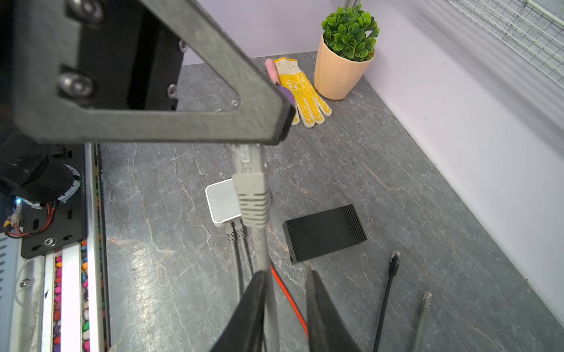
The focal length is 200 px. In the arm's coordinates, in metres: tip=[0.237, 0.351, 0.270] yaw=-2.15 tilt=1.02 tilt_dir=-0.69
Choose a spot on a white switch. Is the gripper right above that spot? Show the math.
White switch: pixel (222, 201)
Going straight down, the gripper lands at: (254, 292)
Gap right in the picture ≈ -0.065 m
Gap up in the picture ≈ 0.129 m
Picture right, in the arm's axes = (cos(yaw), sin(yaw)) = (cos(-2.15), sin(-2.15)) = (-0.547, -0.837)
Picture up, in the arm's axes = (-sin(yaw), cos(yaw)) = (0.837, -0.547)
Move = gap right × picture right + gap up × picture up = -0.065 × (-0.547, -0.837) + 0.129 × (0.837, -0.547) = (0.144, -0.016) m
New position = tip + move = (0.237, 0.351) + (0.144, -0.016) = (0.381, 0.335) m
Length of the move = √(0.144² + (-0.016)²) = 0.145 m
Lined up (within 0.02 m)? 0.145 ≥ 0.02, so no
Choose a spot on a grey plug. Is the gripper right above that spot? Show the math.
Grey plug: pixel (248, 174)
Going straight down, the gripper lands at: (254, 292)
Gap right in the picture ≈ -0.020 m
Gap up in the picture ≈ 0.030 m
Picture right, in the arm's axes = (cos(yaw), sin(yaw)) = (cos(-2.15), sin(-2.15)) = (-0.547, -0.837)
Picture up, in the arm's axes = (-sin(yaw), cos(yaw)) = (0.837, -0.547)
Move = gap right × picture right + gap up × picture up = -0.020 × (-0.547, -0.837) + 0.030 × (0.837, -0.547) = (0.036, 0.000) m
New position = tip + move = (0.237, 0.351) + (0.036, 0.000) = (0.273, 0.351) m
Length of the move = √(0.036² + 0.000²) = 0.036 m
Lined up (within 0.02 m)? 0.036 ≥ 0.02, so no
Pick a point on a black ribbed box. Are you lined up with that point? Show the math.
Black ribbed box: pixel (325, 233)
Going straight down, the gripper lands at: (254, 292)
Gap right in the picture ≈ 0.116 m
Gap up in the picture ≈ 0.083 m
Picture right, in the arm's axes = (cos(yaw), sin(yaw)) = (cos(-2.15), sin(-2.15)) = (-0.547, -0.837)
Picture up, in the arm's axes = (-sin(yaw), cos(yaw)) = (0.837, -0.547)
Move = gap right × picture right + gap up × picture up = 0.116 × (-0.547, -0.837) + 0.083 × (0.837, -0.547) = (0.006, -0.142) m
New position = tip + move = (0.237, 0.351) + (0.006, -0.142) = (0.243, 0.209) m
Length of the move = √(0.006² + (-0.142)²) = 0.142 m
Lined up (within 0.02 m)? 0.142 ≥ 0.02, so no
